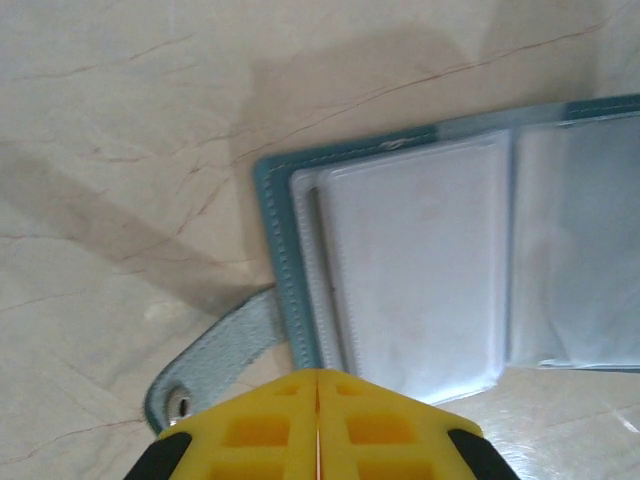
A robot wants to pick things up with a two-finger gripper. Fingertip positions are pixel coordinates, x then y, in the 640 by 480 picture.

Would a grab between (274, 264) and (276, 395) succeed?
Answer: No

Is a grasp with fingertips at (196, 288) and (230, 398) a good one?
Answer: Yes

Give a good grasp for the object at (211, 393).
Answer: [[202, 284], [230, 400]]

